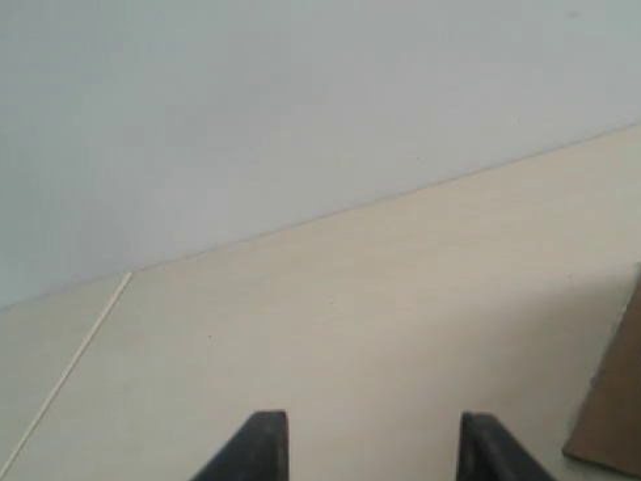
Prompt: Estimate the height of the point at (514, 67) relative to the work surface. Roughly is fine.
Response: 92 mm

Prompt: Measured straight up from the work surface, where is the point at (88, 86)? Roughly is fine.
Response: 204 mm

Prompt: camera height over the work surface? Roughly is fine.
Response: 276 mm

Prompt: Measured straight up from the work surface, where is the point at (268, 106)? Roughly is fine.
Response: 133 mm

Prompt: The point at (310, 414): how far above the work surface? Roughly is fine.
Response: 0 mm

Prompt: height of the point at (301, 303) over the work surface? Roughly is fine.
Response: 0 mm

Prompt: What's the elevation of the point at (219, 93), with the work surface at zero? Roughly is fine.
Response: 160 mm

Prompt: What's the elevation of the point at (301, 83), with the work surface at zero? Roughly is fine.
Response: 144 mm

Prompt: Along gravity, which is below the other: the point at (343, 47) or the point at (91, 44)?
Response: the point at (343, 47)

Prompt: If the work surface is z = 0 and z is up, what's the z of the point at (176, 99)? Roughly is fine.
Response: 167 mm

